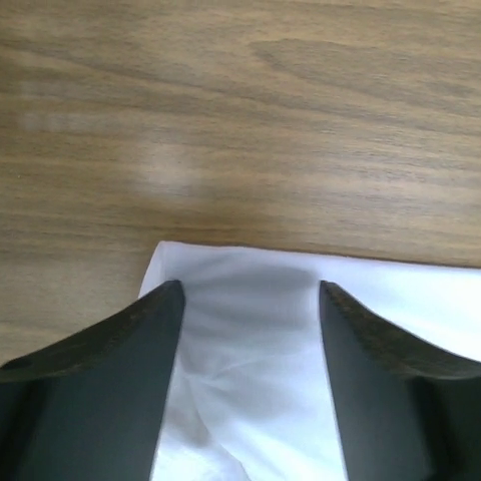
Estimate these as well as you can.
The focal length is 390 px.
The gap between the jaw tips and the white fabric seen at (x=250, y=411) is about 6cm.
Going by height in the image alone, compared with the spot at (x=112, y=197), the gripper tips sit lower.
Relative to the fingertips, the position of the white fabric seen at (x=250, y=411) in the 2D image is lower.
